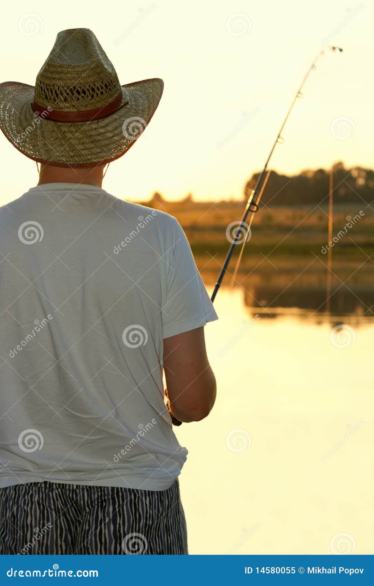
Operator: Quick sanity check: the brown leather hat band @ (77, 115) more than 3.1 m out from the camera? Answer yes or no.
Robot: no
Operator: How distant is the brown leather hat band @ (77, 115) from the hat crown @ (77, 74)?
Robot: 0.09 m
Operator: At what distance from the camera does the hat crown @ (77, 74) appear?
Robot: 2.22 m
